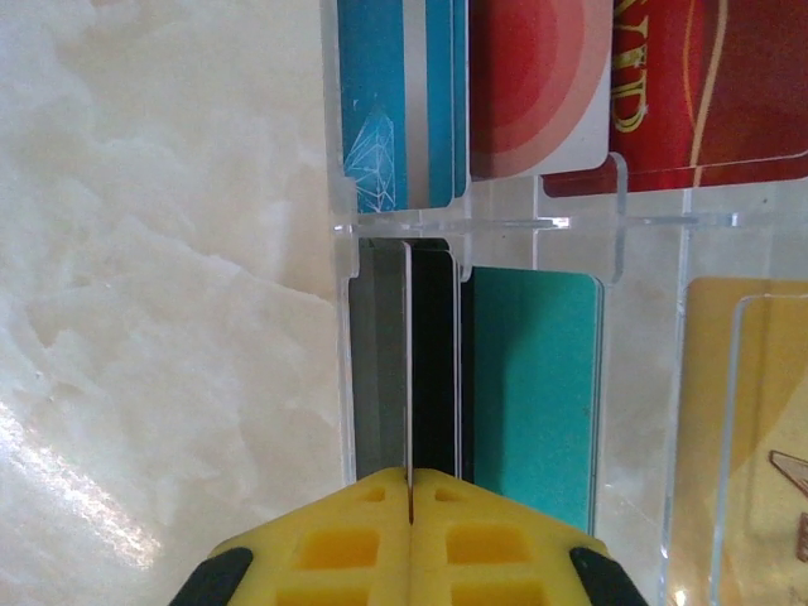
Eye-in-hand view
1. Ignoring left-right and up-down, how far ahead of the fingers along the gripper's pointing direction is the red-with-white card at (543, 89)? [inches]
1.8 inches ahead.
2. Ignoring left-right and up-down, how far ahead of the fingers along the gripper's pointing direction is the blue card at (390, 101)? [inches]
2.8 inches ahead.
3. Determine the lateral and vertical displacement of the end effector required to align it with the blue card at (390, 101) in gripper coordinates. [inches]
In the gripper's own frame, pointing the fingers straight at the blue card at (390, 101) calls for a shift of 0.2 inches left and 2.6 inches up.
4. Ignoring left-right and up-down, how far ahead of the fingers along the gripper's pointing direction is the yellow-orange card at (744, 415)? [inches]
0.5 inches ahead.
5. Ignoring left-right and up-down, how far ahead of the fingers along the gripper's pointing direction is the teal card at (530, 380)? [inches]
1.0 inches ahead.
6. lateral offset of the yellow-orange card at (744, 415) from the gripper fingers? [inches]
My estimate is 2.8 inches right.
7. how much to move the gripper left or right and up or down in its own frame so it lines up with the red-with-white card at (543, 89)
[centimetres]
The gripper should go 2.9 centimetres right and 6.9 centimetres up.
